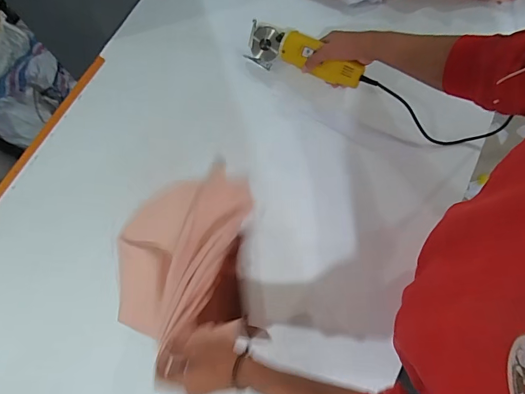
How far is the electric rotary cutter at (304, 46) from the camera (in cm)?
72.1
